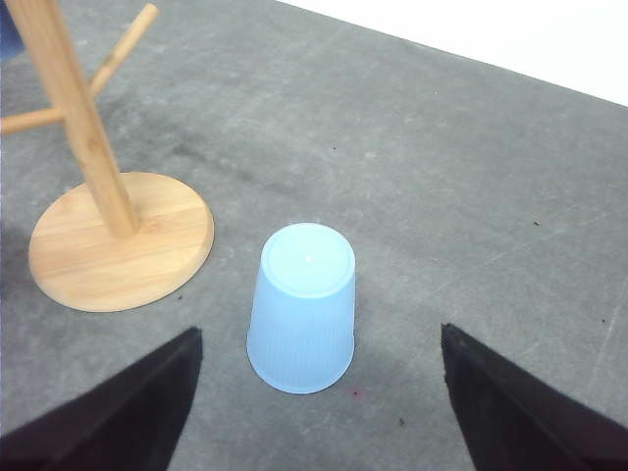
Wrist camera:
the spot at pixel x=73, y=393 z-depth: 31 cm
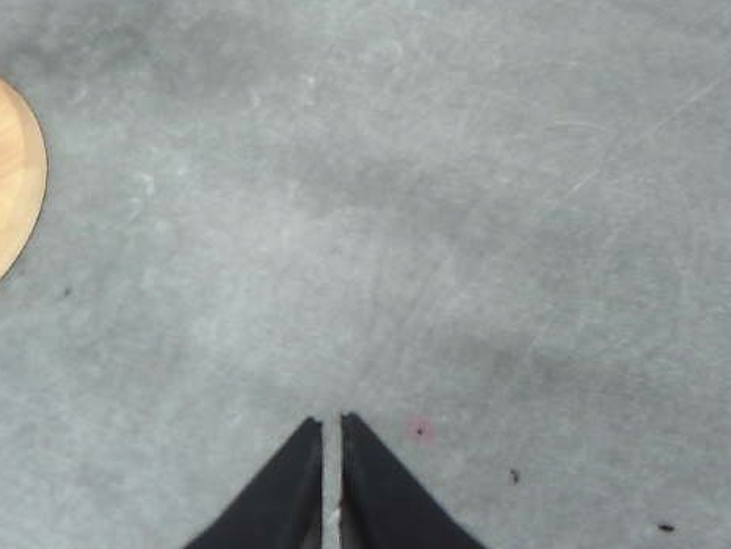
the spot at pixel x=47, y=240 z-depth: 31 cm
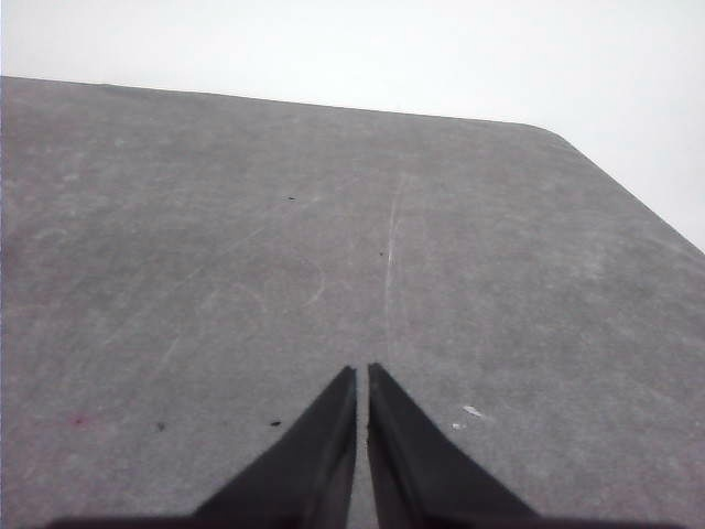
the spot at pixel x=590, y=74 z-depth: 68 cm
